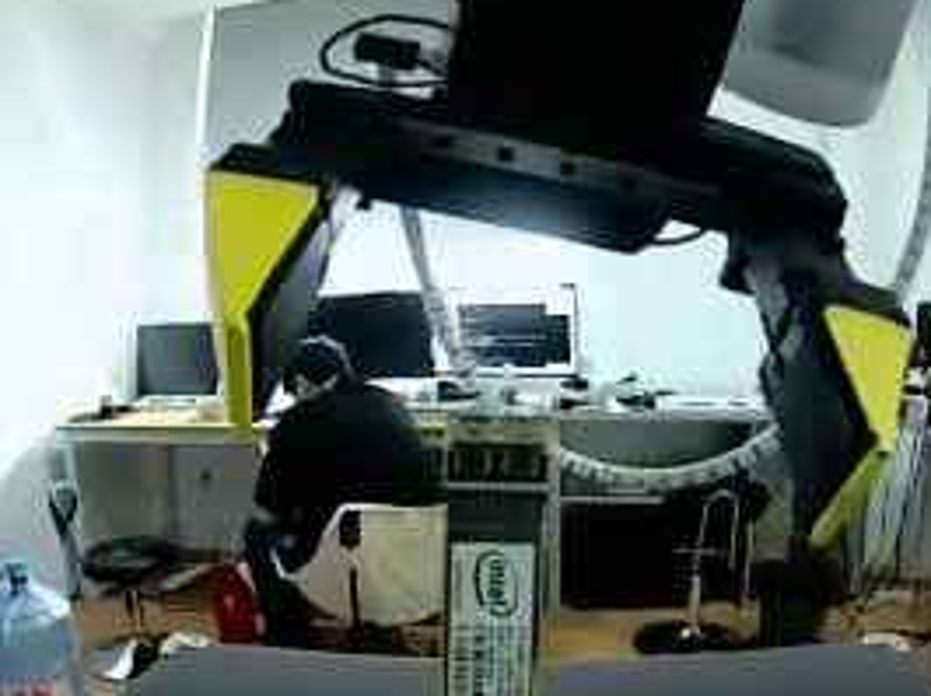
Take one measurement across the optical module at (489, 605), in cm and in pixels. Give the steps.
Real size ≈ 1.5 cm
Opposite edges: (446, 605), (540, 607)
Size in pixels = √((540 − 446)² + (607 − 605)²) = 94 px
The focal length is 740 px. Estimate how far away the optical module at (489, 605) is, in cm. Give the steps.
Depth = focal length × real size / size in pixels = 740 × 1.5 / 94 = 11.8 cm
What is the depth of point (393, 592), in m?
1.685
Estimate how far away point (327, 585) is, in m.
1.712
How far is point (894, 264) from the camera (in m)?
2.652
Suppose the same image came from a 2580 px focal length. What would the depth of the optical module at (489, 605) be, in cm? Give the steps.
Depth = focal length × real size / size in pixels = 2580 × 1.5 / 94 = 41.2 cm
